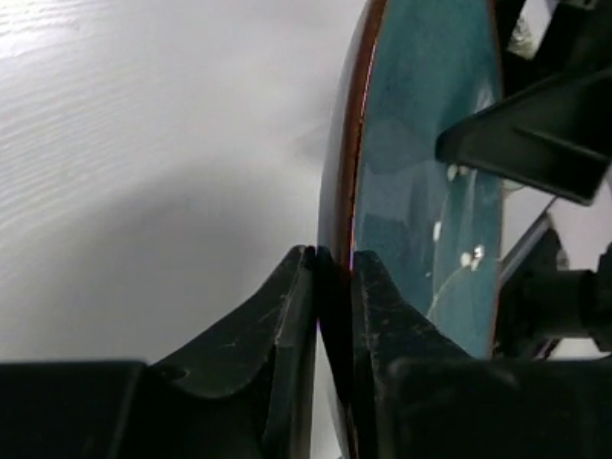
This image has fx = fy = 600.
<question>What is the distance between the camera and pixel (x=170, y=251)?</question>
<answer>305 mm</answer>
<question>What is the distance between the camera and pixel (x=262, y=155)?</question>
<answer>352 mm</answer>
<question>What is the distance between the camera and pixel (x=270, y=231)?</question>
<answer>352 mm</answer>
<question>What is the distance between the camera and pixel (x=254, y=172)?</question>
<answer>347 mm</answer>
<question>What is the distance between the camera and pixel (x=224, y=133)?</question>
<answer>335 mm</answer>
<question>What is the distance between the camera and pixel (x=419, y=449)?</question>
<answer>31 mm</answer>
